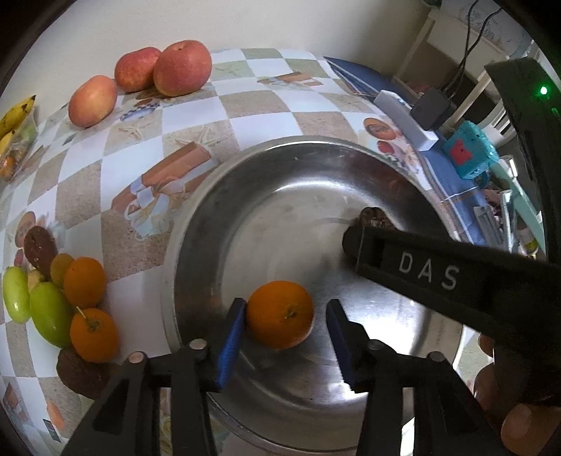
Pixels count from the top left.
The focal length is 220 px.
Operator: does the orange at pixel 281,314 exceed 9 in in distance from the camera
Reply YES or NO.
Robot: NO.
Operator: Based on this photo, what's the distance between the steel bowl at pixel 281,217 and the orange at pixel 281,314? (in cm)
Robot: ~7.8 cm
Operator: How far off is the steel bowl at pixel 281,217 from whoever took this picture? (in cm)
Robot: It's about 15.9 cm away.
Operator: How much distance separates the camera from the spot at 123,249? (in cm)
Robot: That's 12.7 cm.
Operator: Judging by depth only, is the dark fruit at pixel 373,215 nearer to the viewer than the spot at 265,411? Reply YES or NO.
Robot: NO.
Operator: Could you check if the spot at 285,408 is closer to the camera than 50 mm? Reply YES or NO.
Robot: NO.
